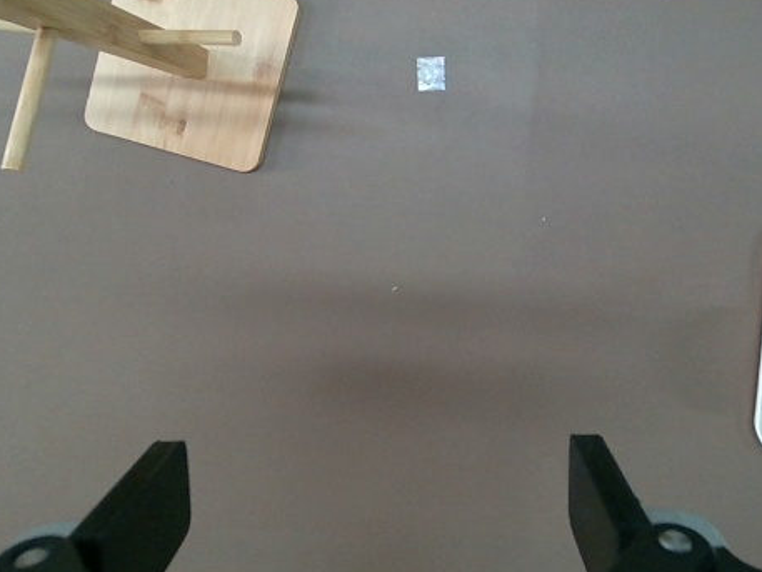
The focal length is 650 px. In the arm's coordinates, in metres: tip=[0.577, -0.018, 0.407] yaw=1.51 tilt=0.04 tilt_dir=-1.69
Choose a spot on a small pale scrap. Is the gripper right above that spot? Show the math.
Small pale scrap: at (431, 74)
Where the gripper would land: (431, 238)
Gap right in the picture: about 0.002 m
Gap up in the picture: about 0.145 m
Picture right, in the arm's axes = (cos(yaw), sin(yaw)) = (cos(1.51), sin(1.51)) = (0.061, 0.998)
Picture up, in the arm's axes = (-sin(yaw), cos(yaw)) = (-0.998, 0.061)
Move = gap right * picture right + gap up * picture up = 0.002 * (0.061, 0.998) + 0.145 * (-0.998, 0.061) = (-0.145, 0.011) m
Target = tip + move = (0.577, -0.018) + (-0.145, 0.011) = (0.432, -0.007) m
Distance to move = sqrt((-0.145)^2 + 0.011^2) = 0.145 m
Lined up (within 0.02 m)? 0.145 >= 0.02, so no
